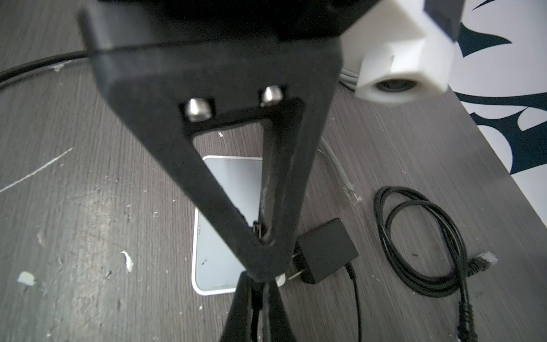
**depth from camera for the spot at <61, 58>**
20.0cm.

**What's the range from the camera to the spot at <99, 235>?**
15.2cm.

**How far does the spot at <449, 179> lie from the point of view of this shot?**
27.1cm.

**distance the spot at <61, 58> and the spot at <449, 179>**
49.5cm.

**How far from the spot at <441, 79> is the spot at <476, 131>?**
39.1cm.

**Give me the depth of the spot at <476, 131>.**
33.5cm.

